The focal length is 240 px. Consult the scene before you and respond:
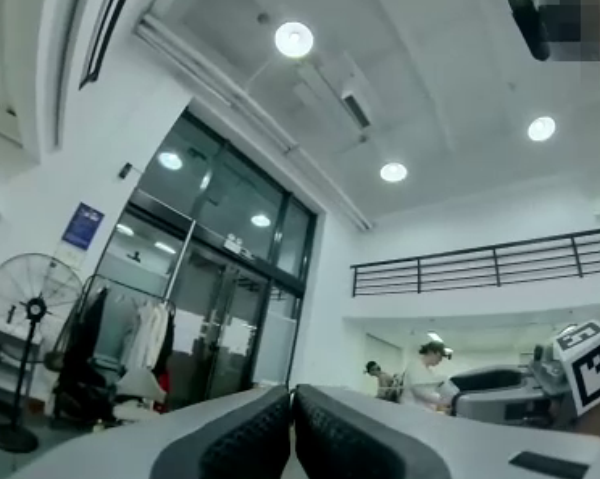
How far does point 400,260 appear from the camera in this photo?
5.632 metres

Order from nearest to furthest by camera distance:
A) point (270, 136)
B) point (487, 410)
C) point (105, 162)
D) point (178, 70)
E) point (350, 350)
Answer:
1. point (487, 410)
2. point (105, 162)
3. point (178, 70)
4. point (270, 136)
5. point (350, 350)

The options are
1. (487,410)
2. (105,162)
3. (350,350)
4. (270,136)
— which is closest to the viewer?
(487,410)

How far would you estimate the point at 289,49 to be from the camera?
10.560ft

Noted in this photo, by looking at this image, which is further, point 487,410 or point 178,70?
point 178,70

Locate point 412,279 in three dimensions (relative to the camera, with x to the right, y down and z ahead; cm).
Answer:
(257.1, 88.3, 530.0)

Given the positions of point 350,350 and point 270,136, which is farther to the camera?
point 350,350

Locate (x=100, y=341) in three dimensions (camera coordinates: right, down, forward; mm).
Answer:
(-2302, 1118, 2180)

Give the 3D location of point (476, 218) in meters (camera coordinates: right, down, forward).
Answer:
(4.112, -0.575, 5.101)

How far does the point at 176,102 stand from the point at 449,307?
6.159 metres

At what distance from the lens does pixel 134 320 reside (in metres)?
2.359

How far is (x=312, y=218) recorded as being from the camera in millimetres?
6076

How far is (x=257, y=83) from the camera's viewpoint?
4.529 meters

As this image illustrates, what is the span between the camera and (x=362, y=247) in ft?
21.928

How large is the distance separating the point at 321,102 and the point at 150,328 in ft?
14.361

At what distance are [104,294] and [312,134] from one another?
5072mm

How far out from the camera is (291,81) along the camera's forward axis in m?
4.447

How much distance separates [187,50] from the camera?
10.113ft

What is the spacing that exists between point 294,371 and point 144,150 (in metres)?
4.506

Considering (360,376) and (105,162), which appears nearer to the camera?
(105,162)

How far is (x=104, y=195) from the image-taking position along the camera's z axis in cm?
236.6

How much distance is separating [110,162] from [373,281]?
570.1 centimetres

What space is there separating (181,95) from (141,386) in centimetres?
405.5
